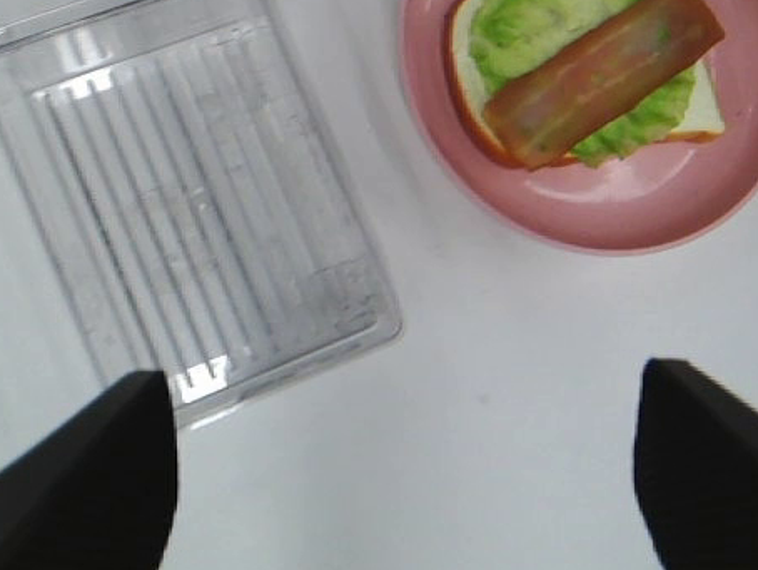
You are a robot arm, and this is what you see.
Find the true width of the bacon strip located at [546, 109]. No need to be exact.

4 cm

